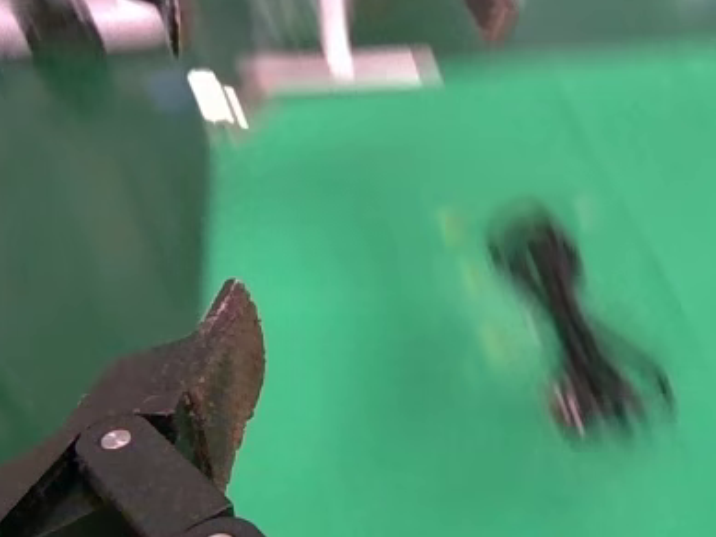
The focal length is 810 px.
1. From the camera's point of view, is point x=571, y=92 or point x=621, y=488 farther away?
Point x=571, y=92
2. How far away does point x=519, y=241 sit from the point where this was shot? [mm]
About 586 millimetres
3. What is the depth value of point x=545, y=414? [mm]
About 480 millimetres
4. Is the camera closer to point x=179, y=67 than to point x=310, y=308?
Nope
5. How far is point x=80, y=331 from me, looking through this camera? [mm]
About 1574 millimetres
